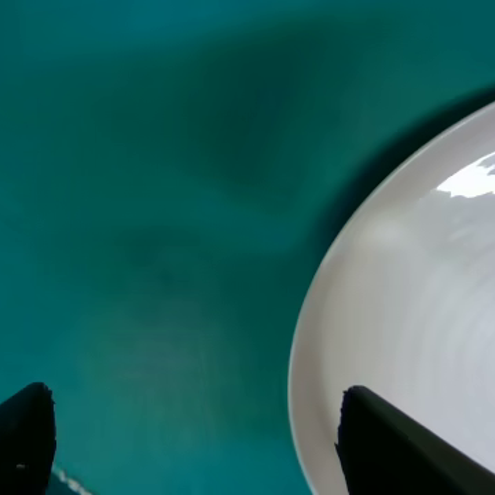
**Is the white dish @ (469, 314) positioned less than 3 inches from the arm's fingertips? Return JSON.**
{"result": false}

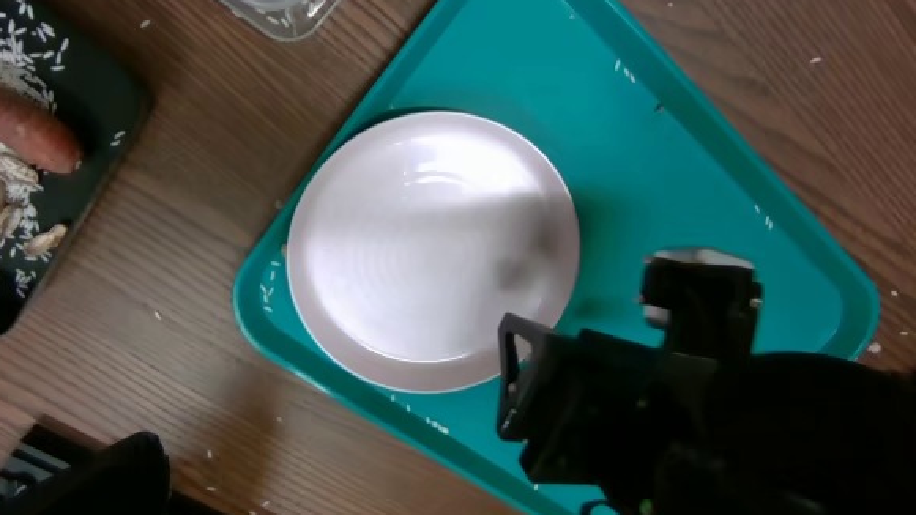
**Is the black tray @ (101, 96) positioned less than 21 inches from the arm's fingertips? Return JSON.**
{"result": true}

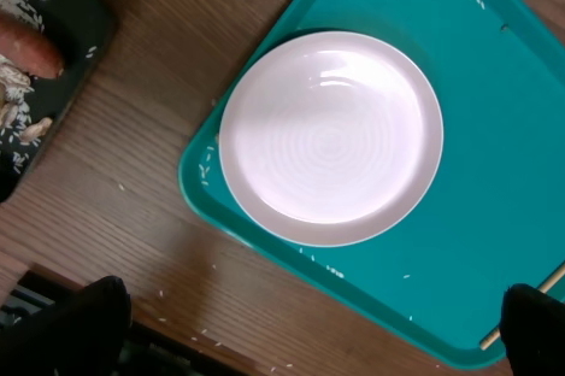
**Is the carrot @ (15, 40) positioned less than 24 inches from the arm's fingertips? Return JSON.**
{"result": true}

